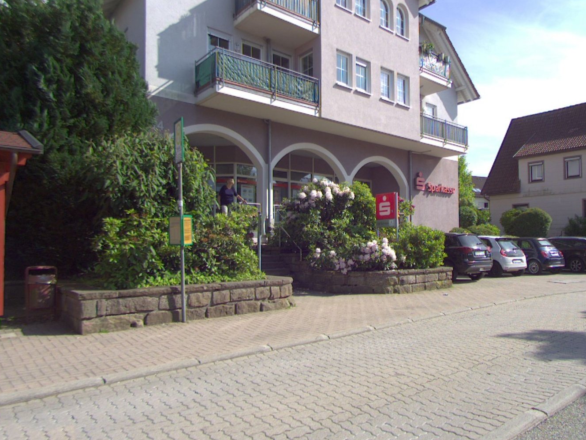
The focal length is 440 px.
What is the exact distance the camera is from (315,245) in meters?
11.8

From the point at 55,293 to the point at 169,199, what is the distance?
2.52 metres

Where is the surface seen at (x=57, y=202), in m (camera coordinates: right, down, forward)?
(-4.54, -0.32, 8.89)

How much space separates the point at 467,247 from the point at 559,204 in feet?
59.3

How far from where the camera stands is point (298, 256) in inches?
487

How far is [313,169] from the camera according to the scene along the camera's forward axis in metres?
19.8

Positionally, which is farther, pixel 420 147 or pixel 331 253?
pixel 420 147

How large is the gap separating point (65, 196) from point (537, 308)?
32.3 ft

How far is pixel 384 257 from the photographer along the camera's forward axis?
10855 millimetres

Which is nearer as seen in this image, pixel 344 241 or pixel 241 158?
pixel 344 241

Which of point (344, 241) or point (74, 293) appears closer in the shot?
point (74, 293)

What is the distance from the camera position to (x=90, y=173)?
813 cm

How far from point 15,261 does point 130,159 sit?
341cm

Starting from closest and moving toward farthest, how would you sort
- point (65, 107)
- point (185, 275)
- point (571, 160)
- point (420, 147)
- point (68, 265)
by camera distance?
point (185, 275), point (65, 107), point (68, 265), point (420, 147), point (571, 160)

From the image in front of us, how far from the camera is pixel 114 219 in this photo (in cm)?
776

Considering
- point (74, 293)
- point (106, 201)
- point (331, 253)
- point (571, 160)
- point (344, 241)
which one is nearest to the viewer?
point (74, 293)

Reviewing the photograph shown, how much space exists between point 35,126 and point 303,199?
6119 millimetres

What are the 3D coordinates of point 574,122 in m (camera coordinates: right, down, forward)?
(19.86, -6.60, 29.58)

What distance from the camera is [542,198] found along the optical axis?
27971 mm

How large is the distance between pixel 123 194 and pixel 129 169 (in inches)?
18.1

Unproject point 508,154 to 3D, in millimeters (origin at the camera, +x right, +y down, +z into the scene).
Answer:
(16259, -4771, 31896)

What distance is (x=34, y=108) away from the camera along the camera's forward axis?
844cm

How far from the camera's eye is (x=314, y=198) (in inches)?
456
